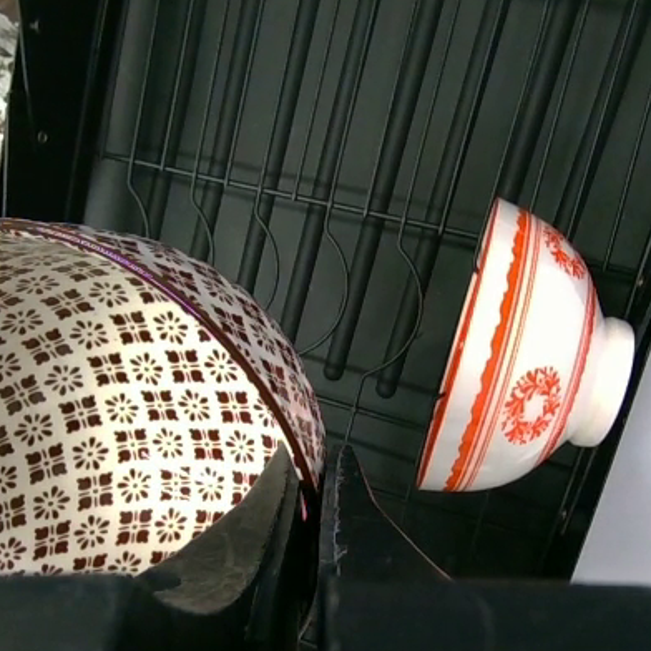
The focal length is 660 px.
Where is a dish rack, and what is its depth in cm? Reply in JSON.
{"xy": [318, 138], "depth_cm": 32.8}
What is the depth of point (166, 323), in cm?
17.1
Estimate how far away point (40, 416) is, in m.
0.18
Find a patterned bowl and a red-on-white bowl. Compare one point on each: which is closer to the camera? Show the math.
Patterned bowl: pixel (70, 396), depth ≈ 18.4 cm
Red-on-white bowl: pixel (538, 367), depth ≈ 20.4 cm
Comparison: 18.4 < 20.4
Closer: patterned bowl
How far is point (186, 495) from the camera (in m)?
0.19
